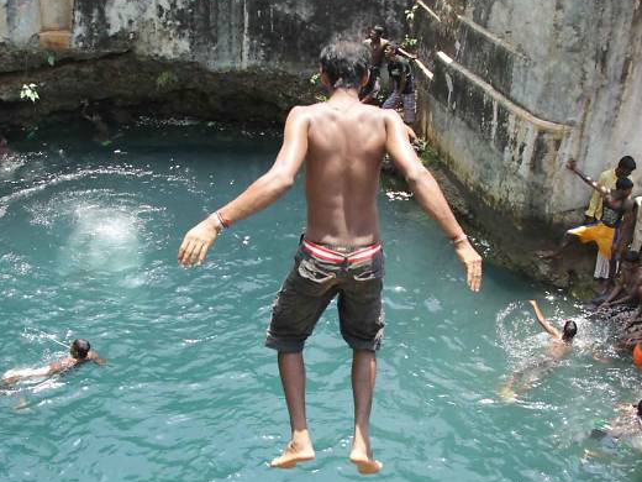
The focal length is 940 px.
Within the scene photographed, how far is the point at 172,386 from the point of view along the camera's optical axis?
10.7m

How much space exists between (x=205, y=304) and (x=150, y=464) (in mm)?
2793

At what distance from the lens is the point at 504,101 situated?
40.3 feet

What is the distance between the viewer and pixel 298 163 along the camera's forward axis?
5204 mm

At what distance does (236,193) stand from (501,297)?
185 inches

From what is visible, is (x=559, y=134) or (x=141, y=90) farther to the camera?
(x=141, y=90)

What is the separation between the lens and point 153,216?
45.4ft

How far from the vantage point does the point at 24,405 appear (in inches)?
410

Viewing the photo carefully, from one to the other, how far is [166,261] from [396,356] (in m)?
3.57

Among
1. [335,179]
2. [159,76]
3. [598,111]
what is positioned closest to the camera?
[335,179]

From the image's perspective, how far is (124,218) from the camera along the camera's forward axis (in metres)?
13.8

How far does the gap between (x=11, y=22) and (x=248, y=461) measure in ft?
30.1

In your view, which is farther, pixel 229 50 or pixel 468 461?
pixel 229 50

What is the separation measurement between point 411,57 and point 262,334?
614 cm

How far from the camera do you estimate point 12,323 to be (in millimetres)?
11626

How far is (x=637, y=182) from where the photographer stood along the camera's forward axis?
12.1 metres

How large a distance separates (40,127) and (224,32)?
3.72 meters

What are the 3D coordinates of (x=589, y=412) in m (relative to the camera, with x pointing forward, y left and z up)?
(10.27, -2.96, -1.89)

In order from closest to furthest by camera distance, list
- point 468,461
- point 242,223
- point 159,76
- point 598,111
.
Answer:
point 468,461, point 598,111, point 242,223, point 159,76

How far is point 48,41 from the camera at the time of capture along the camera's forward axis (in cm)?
1570

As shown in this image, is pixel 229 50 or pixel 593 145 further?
pixel 229 50

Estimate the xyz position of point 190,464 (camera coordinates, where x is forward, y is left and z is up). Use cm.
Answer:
(965, 134, -229)

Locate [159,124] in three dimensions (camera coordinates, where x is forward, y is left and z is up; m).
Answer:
(17.12, 2.90, 2.10)
